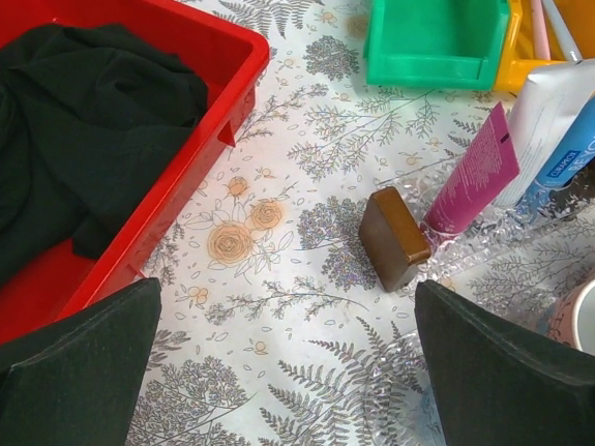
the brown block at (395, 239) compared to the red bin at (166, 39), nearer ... brown block
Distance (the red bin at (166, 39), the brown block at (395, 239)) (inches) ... 11
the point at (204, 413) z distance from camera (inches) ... 13
